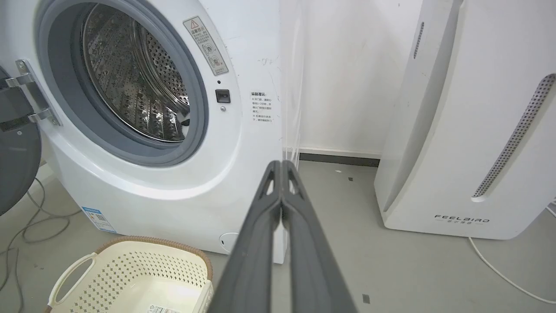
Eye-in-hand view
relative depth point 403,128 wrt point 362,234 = -113 mm
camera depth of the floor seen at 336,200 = 787 mm
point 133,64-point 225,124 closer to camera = point 225,124
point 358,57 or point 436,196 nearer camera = point 436,196
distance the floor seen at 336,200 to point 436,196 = 318 mm
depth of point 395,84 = 731 mm
